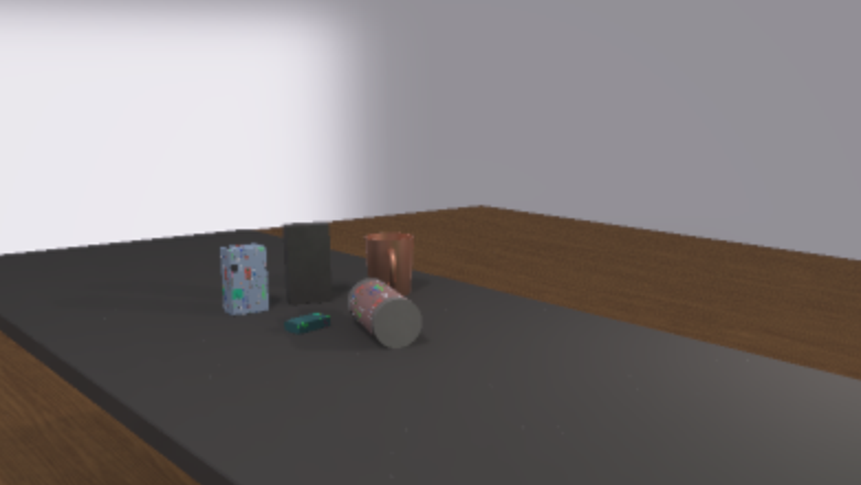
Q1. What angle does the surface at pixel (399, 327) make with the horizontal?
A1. 90 degrees

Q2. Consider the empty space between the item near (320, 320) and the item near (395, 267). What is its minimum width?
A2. 6.5 in

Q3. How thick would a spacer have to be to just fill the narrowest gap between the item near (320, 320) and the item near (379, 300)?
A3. 1.1 in

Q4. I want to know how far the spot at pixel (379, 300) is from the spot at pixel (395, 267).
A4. 9.5 in

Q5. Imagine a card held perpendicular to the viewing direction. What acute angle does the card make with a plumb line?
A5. 10 degrees

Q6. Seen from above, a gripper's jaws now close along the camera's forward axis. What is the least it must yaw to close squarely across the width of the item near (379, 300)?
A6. 70 degrees

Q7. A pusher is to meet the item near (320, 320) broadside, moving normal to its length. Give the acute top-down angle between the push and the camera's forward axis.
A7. 50 degrees

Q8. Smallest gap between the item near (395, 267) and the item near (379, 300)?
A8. 2.9 in

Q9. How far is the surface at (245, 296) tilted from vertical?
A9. 0 degrees

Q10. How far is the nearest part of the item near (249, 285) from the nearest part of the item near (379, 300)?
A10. 5.0 in

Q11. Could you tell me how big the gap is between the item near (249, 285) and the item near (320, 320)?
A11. 4.2 in

